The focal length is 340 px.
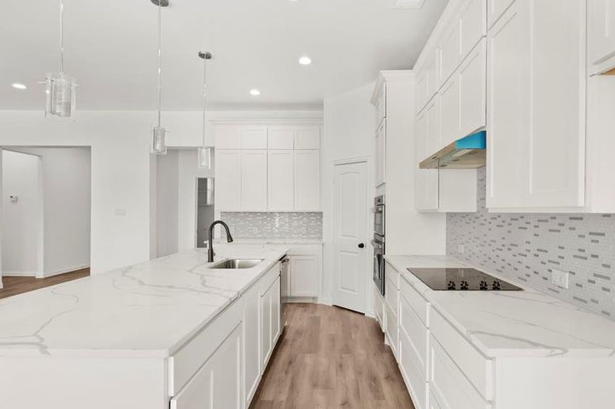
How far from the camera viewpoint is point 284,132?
5.42 meters

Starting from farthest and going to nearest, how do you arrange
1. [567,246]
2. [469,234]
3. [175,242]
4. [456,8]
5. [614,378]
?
[175,242] → [469,234] → [456,8] → [567,246] → [614,378]

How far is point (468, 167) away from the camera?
8.66 ft

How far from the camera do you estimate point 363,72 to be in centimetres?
404

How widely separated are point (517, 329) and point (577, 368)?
0.70ft

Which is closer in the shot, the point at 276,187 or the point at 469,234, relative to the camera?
the point at 469,234

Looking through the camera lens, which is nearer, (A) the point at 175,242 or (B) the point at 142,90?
(B) the point at 142,90

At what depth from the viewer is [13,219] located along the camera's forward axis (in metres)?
7.12

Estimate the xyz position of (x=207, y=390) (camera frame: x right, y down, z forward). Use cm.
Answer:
(-41, 77, 141)

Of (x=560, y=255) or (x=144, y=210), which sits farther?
(x=144, y=210)

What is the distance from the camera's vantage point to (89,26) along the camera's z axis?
3.27 metres

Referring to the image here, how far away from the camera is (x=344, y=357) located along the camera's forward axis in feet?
10.1

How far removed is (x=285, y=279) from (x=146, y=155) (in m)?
3.67

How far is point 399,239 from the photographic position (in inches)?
132

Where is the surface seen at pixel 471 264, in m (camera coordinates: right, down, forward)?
(1.37, 0.50, 2.72)

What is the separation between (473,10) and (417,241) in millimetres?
2081

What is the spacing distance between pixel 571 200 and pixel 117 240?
625cm

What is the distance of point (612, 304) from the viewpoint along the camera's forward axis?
4.24 feet

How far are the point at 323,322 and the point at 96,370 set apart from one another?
10.7 feet

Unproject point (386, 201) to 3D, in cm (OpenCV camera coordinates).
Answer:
(81, -3, 339)

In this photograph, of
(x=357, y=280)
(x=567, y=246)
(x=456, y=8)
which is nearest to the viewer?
(x=567, y=246)

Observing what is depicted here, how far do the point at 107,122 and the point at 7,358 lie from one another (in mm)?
5623

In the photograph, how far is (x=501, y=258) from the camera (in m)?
2.27
